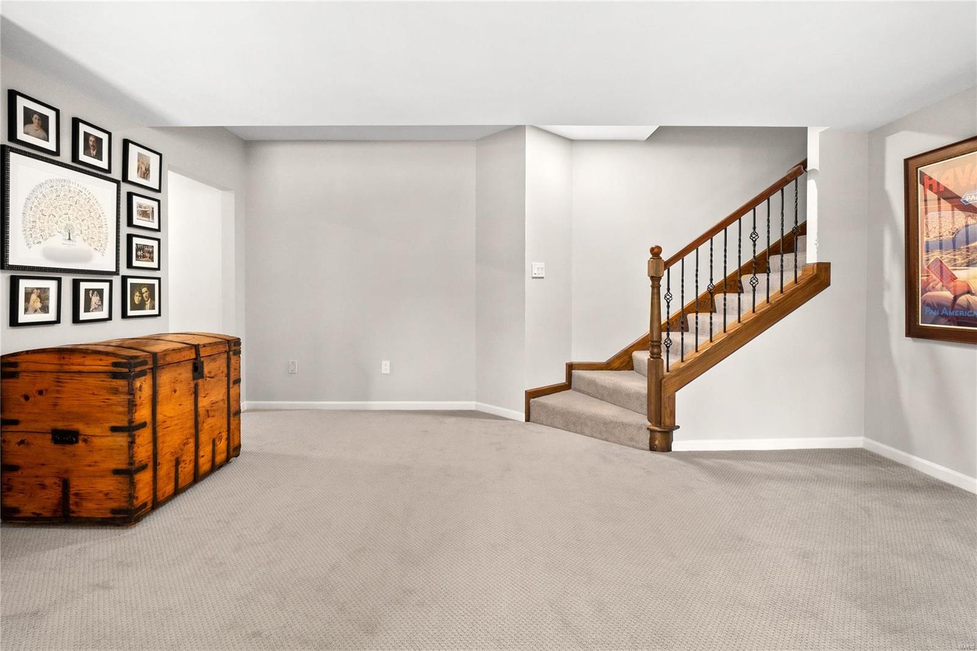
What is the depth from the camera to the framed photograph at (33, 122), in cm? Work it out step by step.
Edges: (8, 90), (59, 155)
Physical size across the line of sight ≈ 42.3 cm
Size in the image = √((59 - 8)² + (155 - 90)²) = 83 px
Focal length ≈ 430 px
Depth = focal length × physical size / size in the image = 430 × 42.3 / 83 = 219.1 cm
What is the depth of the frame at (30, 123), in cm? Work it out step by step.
Edges: (8, 90), (59, 155)
Physical size across the line of sight ≈ 42.3 cm
Size in the image = √((59 - 8)² + (155 - 90)²) = 83 px
Depth = focal length × physical size / size in the image = 430 × 42.3 / 83 = 219.1 cm
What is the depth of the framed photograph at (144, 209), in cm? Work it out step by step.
Edges: (143, 195), (143, 229)
Physical size across the line of sight ≈ 22.7 cm
Size in the image = 229 - 195 = 34 px
Depth = focal length × physical size / size in the image = 430 × 22.7 / 34 = 287.1 cm
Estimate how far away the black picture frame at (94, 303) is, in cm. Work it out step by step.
Edges: (92, 279), (92, 322)
Physical size across the line of sight ≈ 25.3 cm
Size in the image = 322 - 279 = 43 px
Depth = focal length × physical size / size in the image = 430 × 25.3 / 43 = 253.0 cm
